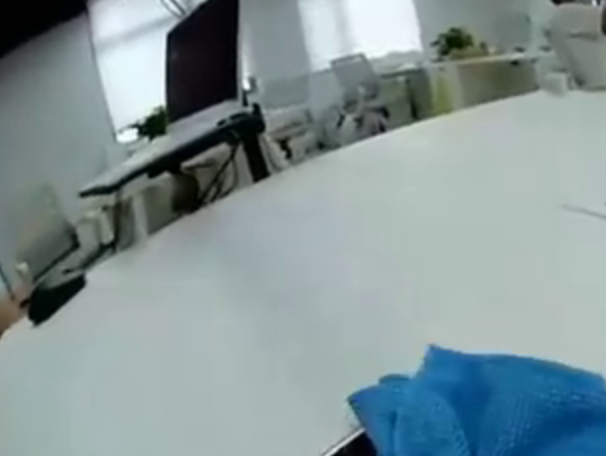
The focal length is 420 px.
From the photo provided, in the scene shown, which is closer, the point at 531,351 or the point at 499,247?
the point at 531,351

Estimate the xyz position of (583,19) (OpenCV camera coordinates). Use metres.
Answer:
(1.095, -0.985, 1.368)

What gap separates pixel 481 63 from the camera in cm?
319.7

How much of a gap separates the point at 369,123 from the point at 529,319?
3.824 m

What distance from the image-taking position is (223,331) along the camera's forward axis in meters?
0.278

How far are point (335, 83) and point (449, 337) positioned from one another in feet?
13.402

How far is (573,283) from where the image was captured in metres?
0.193

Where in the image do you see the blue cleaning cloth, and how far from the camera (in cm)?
(513, 431), 9.9 cm

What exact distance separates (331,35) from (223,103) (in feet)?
13.781

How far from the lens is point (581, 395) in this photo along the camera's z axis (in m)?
0.096

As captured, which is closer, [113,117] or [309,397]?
[309,397]

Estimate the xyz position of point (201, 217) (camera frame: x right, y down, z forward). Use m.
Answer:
(-0.151, -0.020, 0.607)

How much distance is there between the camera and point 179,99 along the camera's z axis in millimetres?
836

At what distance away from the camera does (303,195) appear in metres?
0.519

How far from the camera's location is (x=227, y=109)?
26.51 inches

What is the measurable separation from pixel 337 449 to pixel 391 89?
4.031 m

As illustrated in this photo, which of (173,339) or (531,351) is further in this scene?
(173,339)

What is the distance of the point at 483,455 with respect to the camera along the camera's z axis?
3.85 inches
